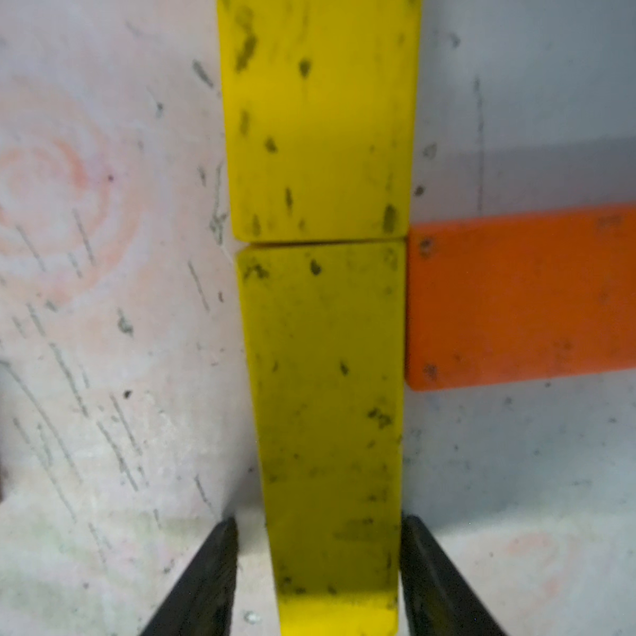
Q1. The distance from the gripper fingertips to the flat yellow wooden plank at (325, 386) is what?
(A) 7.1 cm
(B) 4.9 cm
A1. B

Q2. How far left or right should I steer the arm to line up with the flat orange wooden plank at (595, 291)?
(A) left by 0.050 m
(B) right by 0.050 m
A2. B

